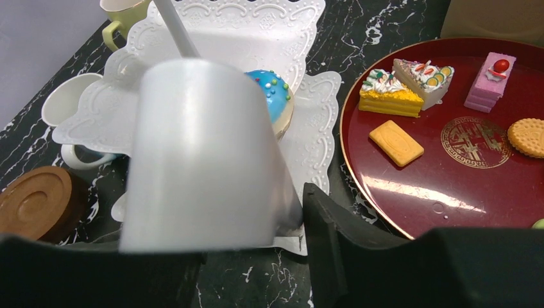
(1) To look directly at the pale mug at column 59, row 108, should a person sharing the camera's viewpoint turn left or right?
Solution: left
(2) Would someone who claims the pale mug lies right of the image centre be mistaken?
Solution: yes
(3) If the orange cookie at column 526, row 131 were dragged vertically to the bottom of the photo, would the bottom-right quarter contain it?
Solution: yes
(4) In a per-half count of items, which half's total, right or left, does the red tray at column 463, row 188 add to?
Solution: right
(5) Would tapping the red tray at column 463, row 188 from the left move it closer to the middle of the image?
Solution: no
